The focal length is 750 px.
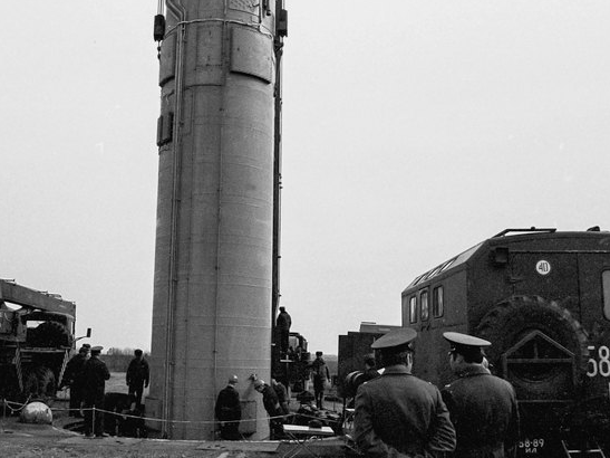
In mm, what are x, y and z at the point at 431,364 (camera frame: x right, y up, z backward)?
(1875, -2024, -11417)

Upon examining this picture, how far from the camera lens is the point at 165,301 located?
737 inches

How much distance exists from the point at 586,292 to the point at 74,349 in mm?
19250

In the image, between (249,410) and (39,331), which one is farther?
(39,331)

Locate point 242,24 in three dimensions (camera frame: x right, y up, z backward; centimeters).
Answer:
(-161, 528, -1920)

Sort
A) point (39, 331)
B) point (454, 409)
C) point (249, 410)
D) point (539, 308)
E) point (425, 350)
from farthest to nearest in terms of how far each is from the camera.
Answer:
point (39, 331)
point (249, 410)
point (425, 350)
point (539, 308)
point (454, 409)

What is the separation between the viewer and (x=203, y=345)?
1805cm

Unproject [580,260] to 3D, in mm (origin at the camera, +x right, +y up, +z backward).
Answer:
(3346, -384, -9396)

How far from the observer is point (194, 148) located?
734 inches

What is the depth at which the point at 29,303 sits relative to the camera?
22782 millimetres

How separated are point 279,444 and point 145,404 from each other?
6761 mm

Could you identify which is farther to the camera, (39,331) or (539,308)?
(39,331)

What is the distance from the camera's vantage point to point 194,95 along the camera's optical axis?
18.9 m

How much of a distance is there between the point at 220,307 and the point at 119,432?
404 centimetres

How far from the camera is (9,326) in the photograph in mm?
20507

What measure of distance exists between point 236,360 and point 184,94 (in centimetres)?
683

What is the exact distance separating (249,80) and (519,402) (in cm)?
1275

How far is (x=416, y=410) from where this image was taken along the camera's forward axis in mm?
5387

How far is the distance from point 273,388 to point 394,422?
12661 millimetres

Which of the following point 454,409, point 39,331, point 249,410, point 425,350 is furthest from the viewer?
point 39,331

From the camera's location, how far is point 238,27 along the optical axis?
62.8 feet

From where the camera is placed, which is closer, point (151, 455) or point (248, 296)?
point (151, 455)

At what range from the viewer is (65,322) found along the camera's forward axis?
25203mm
